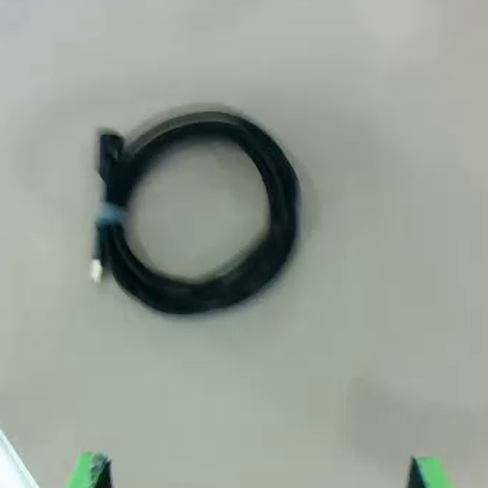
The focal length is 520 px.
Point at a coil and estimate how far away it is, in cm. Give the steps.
Pixel: (197, 207)
Opposite edges: (101, 208), (295, 217)
Span in pixels = sqrt((295 - 101)^2 + (217 - 208)^2) = 194 px
Real span ≈ 12.6 cm
Distance = focal length * real span / span in pixels = 520 * 12.6 / 194 = 33.8 cm
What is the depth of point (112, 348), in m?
0.340
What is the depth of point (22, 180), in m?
0.357
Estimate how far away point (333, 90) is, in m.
0.333
